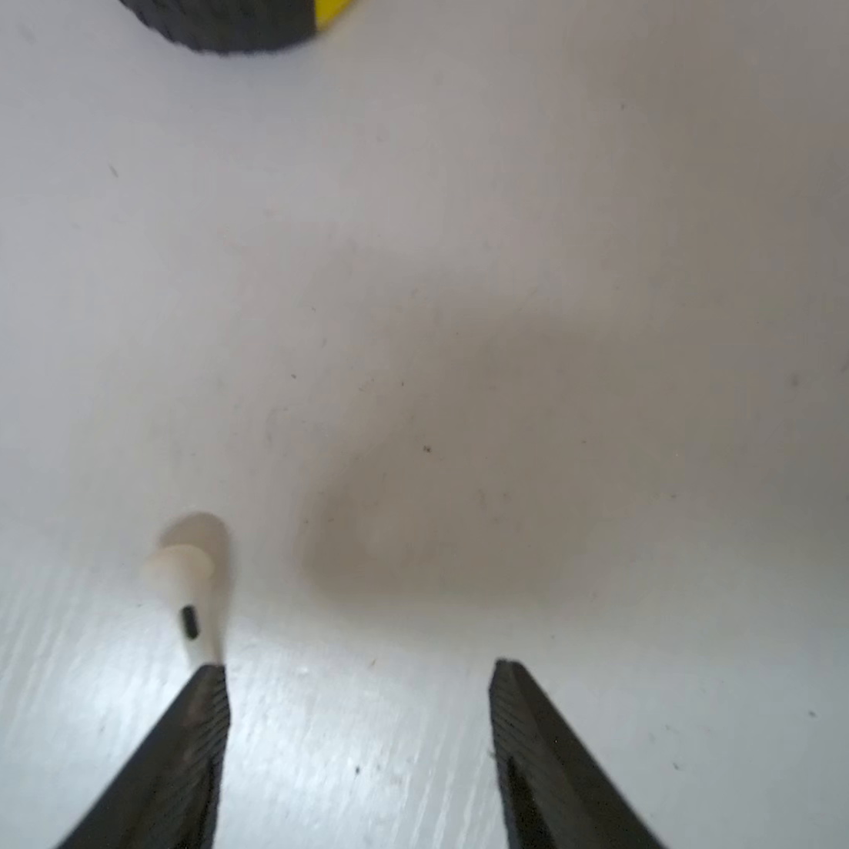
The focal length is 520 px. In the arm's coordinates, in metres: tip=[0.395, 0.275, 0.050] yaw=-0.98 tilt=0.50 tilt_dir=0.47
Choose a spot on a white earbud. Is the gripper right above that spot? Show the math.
White earbud: pixel (178, 571)
Where the gripper would land: (345, 619)
Offset right in the picture: about -0.040 m
Offset up in the picture: about 0.012 m
Picture right, in the arm's axes = (cos(yaw), sin(yaw)) = (cos(-0.98), sin(-0.98)) = (0.557, -0.830)
Picture up, in the arm's axes = (-sin(yaw), cos(yaw)) = (0.830, 0.557)
Move = offset right * picture right + offset up * picture up = -0.040 * (0.557, -0.830) + 0.012 * (0.830, 0.557) = (-0.012, 0.040) m
Target = tip + move = (0.395, 0.275) + (-0.012, 0.040) = (0.383, 0.315) m
Length of the move = sqrt((-0.012)^2 + 0.040^2) = 0.042 m
Lined up (within 0.02 m)? 0.042 >= 0.02, so no
